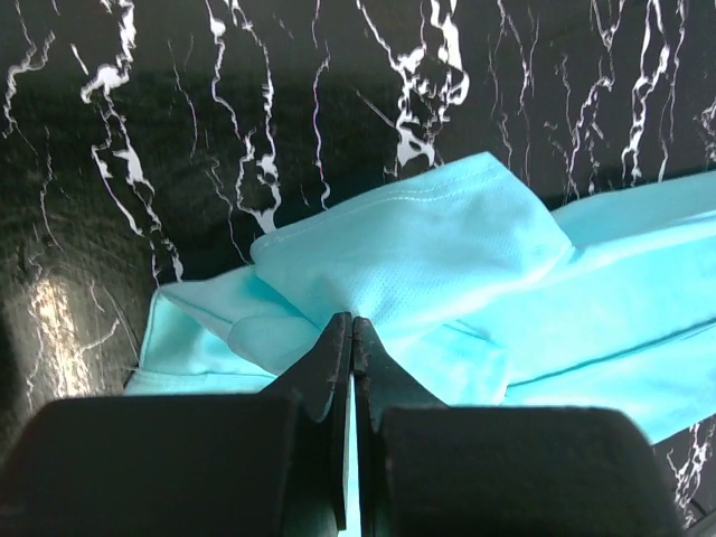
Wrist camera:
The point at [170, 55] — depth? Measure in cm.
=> It's about 20.5 cm away.
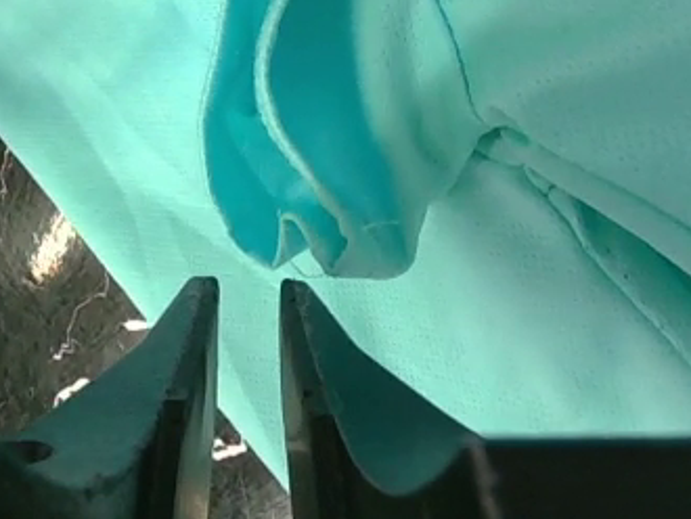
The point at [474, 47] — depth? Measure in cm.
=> It's about 14.5 cm away.
